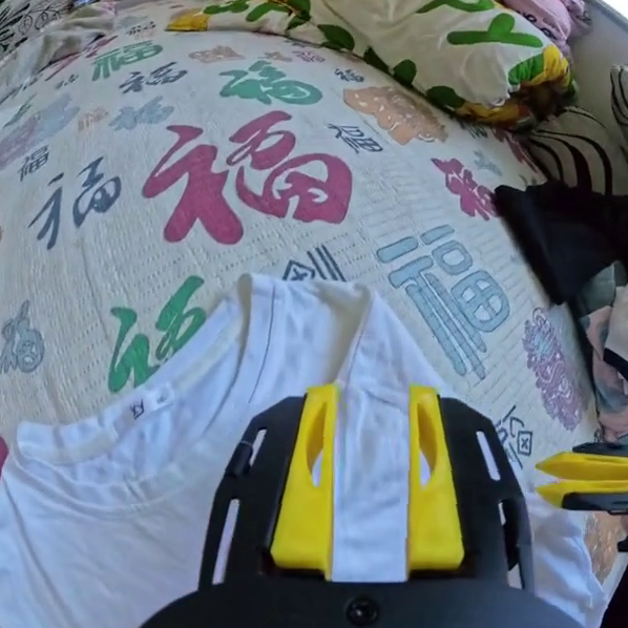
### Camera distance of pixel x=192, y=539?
The camera is 0.139 meters from pixel x=192, y=539.

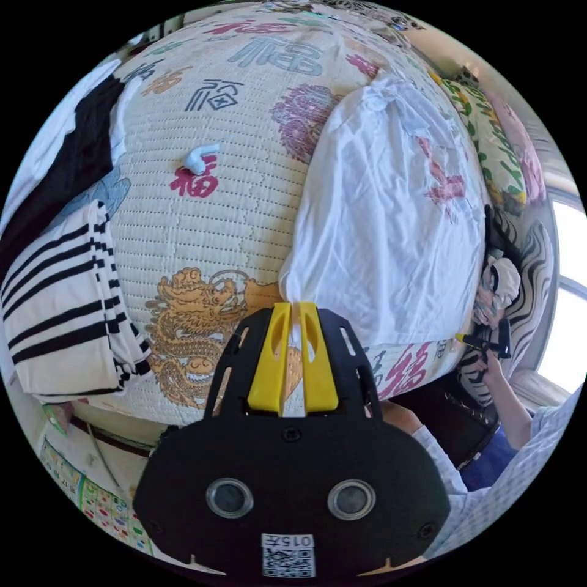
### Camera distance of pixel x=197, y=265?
The camera is 0.129 meters from pixel x=197, y=265.

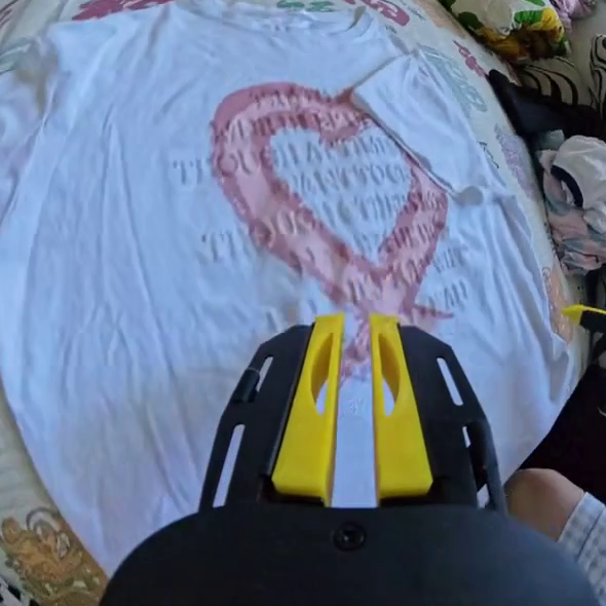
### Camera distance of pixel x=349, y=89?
The camera is 0.233 meters from pixel x=349, y=89.

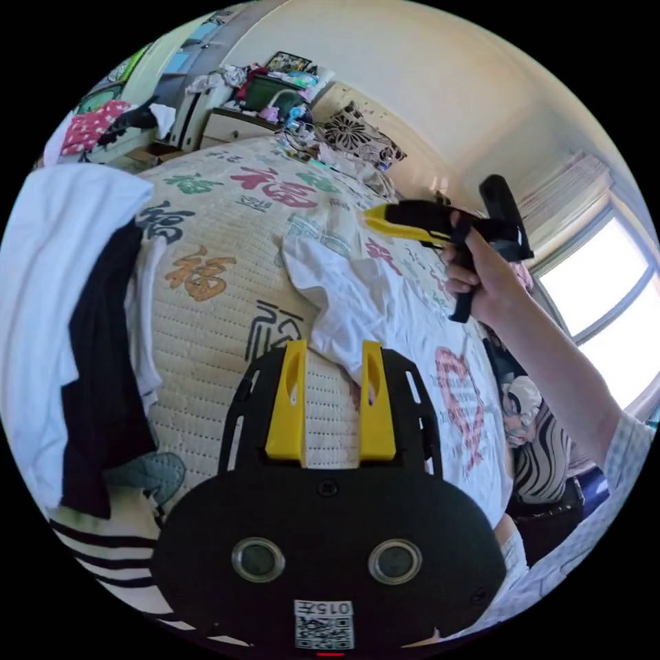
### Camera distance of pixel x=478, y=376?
The camera is 0.416 meters from pixel x=478, y=376.

